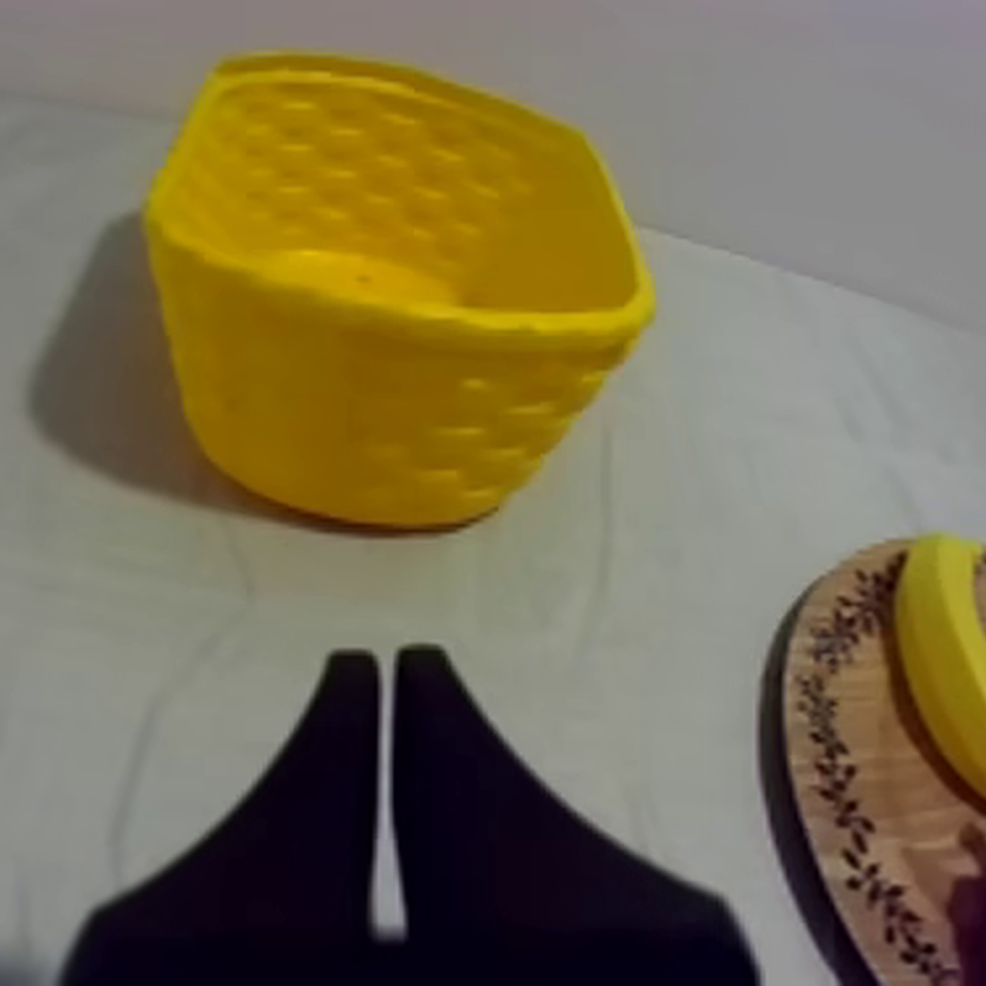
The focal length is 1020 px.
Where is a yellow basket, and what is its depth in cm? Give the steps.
Pixel: (376, 368)
Endpoints: (145, 219), (608, 373)
Apparent size = √((608 − 145)² + (373 − 219)²) = 488 px
Actual size ≈ 17.4 cm
Depth = focal length × actual size / apparent size = 1020 × 17.4 / 488 = 36.4 cm
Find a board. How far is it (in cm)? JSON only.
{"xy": [908, 840], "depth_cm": 34.0}
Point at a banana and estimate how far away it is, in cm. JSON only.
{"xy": [963, 696], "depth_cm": 36.3}
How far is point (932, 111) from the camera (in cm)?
61.7
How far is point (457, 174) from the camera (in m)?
0.514
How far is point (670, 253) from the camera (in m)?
0.680
